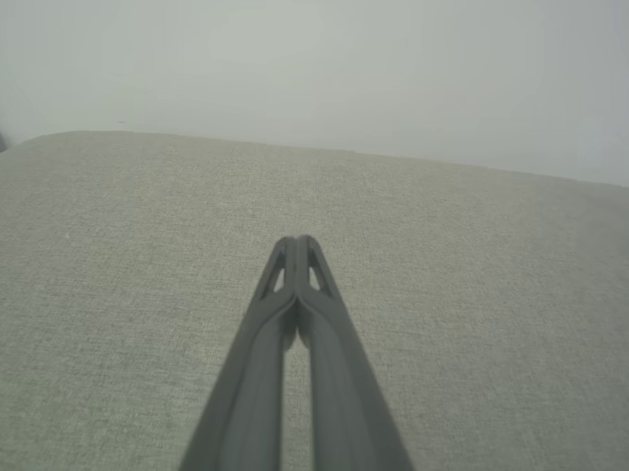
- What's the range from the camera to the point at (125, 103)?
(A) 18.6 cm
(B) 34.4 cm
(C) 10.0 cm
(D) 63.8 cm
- D
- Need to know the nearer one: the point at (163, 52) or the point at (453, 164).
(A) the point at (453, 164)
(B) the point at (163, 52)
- A
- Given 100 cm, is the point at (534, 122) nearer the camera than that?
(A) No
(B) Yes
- B
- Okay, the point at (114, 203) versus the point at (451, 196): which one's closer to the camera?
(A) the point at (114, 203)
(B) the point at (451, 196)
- A
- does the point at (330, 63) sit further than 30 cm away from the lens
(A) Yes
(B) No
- A
